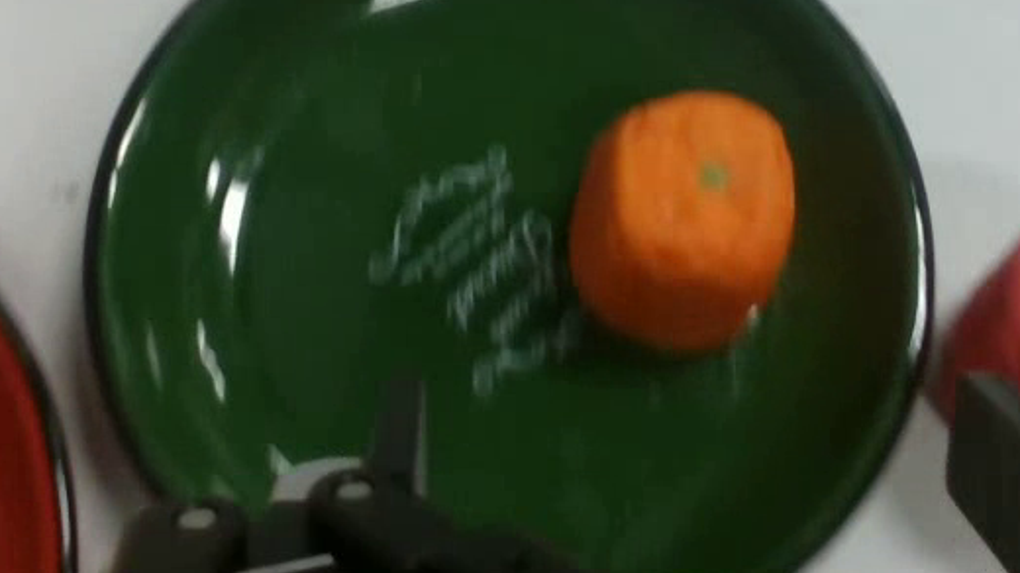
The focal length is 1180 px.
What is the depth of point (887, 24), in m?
0.37
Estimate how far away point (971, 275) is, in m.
0.34
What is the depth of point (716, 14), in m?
0.35
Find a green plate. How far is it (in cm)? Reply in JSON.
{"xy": [338, 173], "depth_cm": 35.0}
